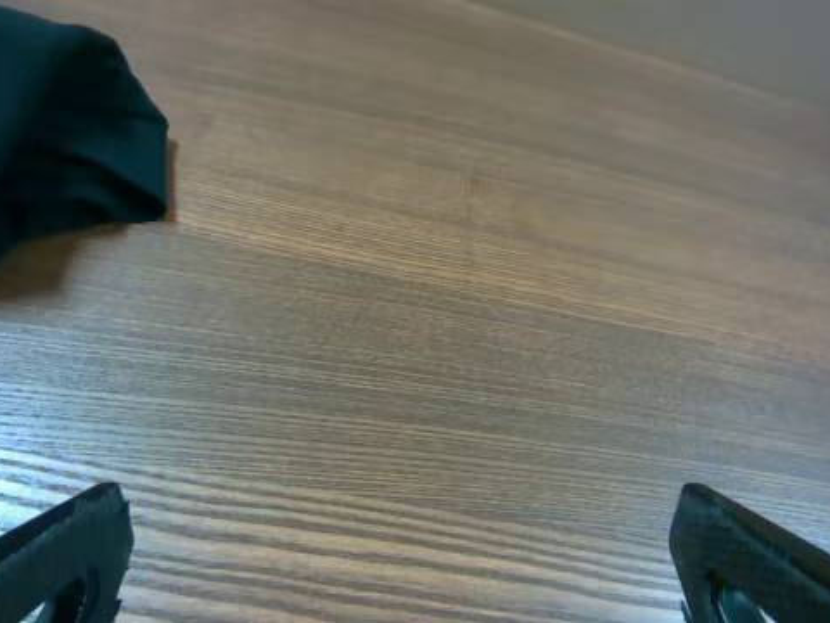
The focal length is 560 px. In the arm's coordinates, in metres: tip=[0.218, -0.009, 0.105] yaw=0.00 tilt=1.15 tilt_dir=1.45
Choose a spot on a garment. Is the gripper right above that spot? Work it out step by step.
Garment: at (11, 123)
Spot straight below the gripper: below the image
Gap right in the image ~ -0.142 m
Gap up in the image ~ 0.161 m
Image right, in the arm's axes = (cos(yaw), sin(yaw)) = (cos(0.00), sin(0.00)) = (1.000, 0.000)
Image up, in the arm's axes = (-sin(yaw), cos(yaw)) = (0.000, 1.000)
Move = gap right * image right + gap up * image up = -0.142 * (1.000, 0.000) + 0.161 * (0.000, 1.000) = (-0.142, 0.161) m
Target = tip + move = (0.218, -0.009) + (-0.142, 0.161) = (0.076, 0.152) m
Length of the move = sqrt((-0.142)**2 + 0.161**2) = 0.215 m
Lined up (within 0.02 m)? 0.215 >= 0.02, so no
